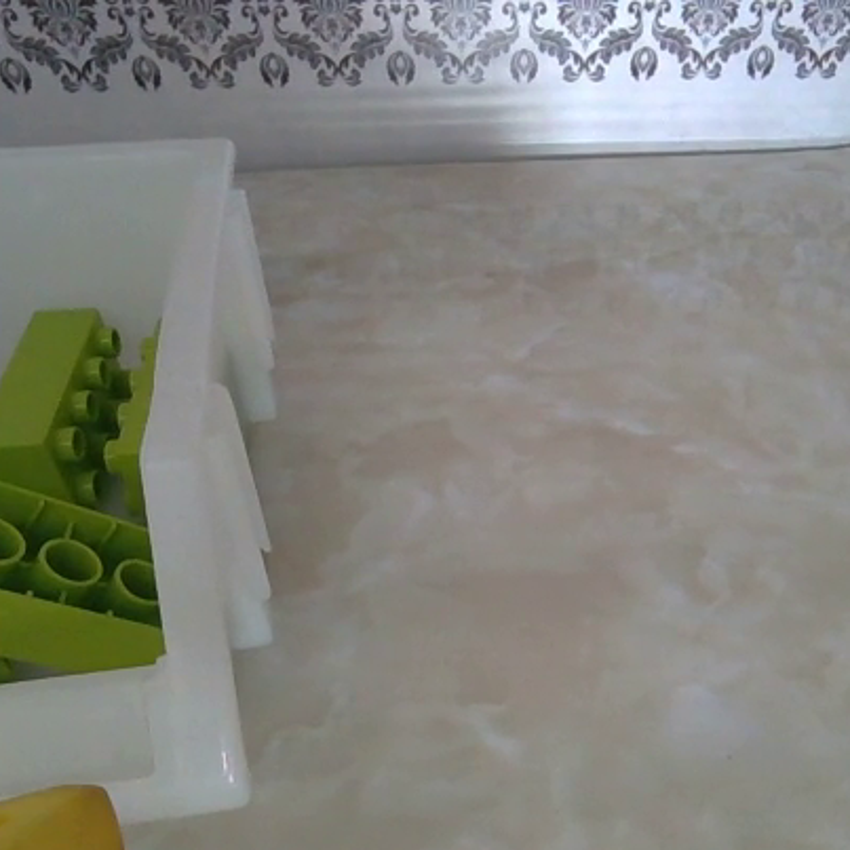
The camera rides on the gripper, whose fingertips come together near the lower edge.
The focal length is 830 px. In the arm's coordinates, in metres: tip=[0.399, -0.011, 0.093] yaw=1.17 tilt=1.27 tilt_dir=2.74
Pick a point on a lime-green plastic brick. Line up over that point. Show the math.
Lime-green plastic brick: pixel (3, 570)
Spot straight below the gripper: below the picture
Error right in the picture ≈ -0.107 m
Error up in the picture ≈ 0.070 m
Picture right, in the arm's axes = (cos(yaw), sin(yaw)) = (cos(1.17), sin(1.17)) = (0.390, 0.921)
Picture up, in the arm's axes = (-sin(yaw), cos(yaw)) = (-0.921, 0.390)
Move = error right * picture right + error up * picture up = -0.107 * (0.390, 0.921) + 0.070 * (-0.921, 0.390) = (-0.106, -0.071) m
Goal = tip + move = (0.399, -0.011) + (-0.106, -0.071) = (0.293, -0.082) m
Distance to move = sqrt((-0.106)^2 + (-0.071)^2) = 0.128 m
Lined up before the move (within 0.02 m)? 0.128 >= 0.02, so no
